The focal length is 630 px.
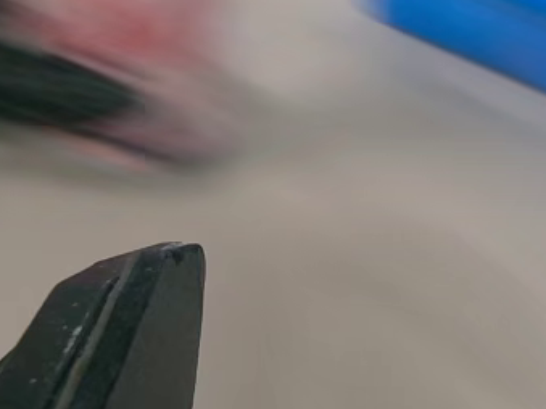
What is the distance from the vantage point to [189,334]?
9.1cm

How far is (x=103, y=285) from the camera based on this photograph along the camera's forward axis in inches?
3.05

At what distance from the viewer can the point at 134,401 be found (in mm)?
68

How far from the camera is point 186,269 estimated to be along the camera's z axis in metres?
0.091

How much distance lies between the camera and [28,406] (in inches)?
2.41
